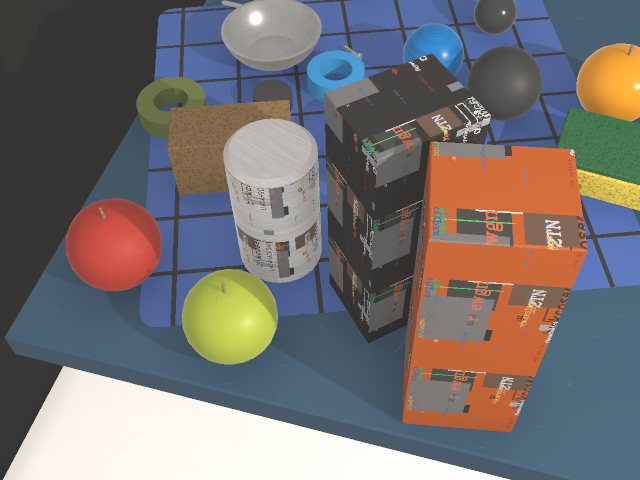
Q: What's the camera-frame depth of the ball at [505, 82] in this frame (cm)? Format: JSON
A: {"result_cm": 66.7}
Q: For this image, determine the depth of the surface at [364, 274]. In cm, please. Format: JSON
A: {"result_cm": 51.9}
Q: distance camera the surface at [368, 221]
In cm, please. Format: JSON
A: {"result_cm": 47.0}
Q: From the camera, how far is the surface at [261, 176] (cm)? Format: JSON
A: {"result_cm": 51.9}
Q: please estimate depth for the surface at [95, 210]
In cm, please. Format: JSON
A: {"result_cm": 57.8}
